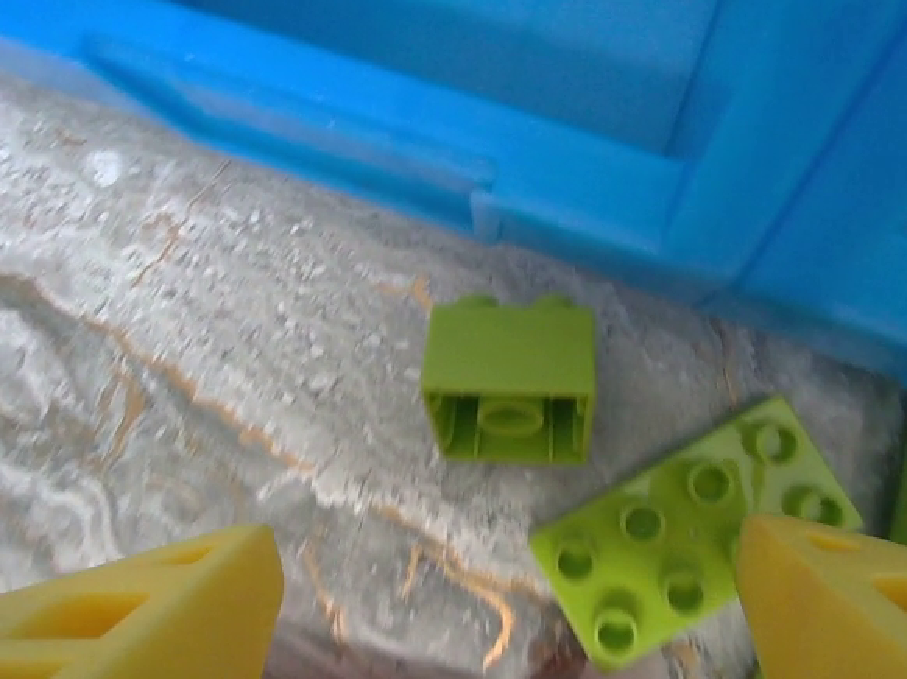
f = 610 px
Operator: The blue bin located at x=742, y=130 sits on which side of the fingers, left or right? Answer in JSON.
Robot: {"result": "right"}
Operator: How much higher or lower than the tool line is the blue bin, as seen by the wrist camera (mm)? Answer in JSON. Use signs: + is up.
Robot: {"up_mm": 62}
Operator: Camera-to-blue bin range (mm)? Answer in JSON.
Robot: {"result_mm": 71}
